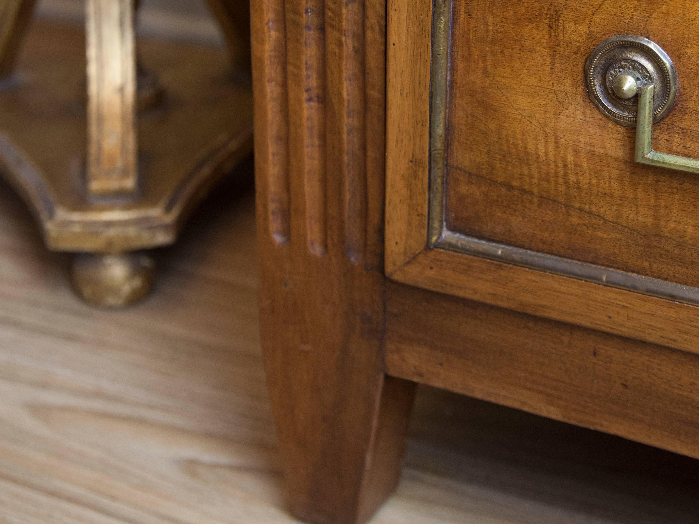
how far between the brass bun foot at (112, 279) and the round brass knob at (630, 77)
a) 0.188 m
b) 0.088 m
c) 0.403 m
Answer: c
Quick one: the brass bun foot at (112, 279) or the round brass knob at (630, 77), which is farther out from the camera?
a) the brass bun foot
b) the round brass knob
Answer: a
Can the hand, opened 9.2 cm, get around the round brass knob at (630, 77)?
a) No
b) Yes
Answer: b
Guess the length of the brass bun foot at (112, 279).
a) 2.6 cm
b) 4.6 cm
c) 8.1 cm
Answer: b
